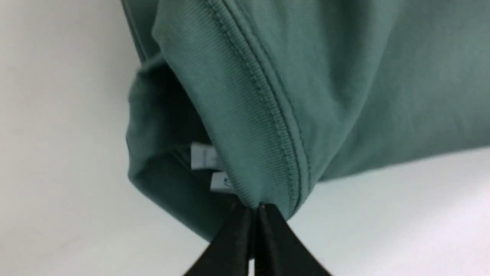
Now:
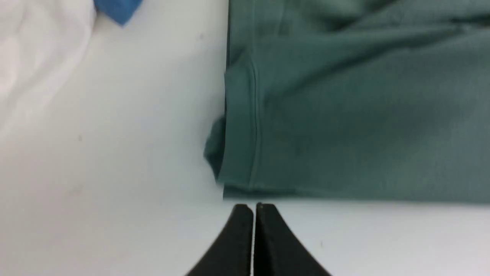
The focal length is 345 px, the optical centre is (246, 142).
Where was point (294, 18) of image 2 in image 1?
out of view
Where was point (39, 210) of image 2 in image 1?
out of view
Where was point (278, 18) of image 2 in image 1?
out of view
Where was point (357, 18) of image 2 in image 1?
out of view
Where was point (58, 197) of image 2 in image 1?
out of view
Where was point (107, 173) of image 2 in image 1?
out of view
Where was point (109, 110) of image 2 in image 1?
out of view
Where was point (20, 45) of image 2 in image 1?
out of view
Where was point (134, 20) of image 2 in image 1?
out of view
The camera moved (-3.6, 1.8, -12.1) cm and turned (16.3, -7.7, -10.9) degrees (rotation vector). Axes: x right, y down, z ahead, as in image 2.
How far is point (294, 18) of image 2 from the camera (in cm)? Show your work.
Same point in image 1: out of view, so can't triangulate
Depth ≈ 29.6 cm
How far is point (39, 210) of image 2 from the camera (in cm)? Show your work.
Same point in image 1: out of view, so can't triangulate
Depth ≈ 31.3 cm
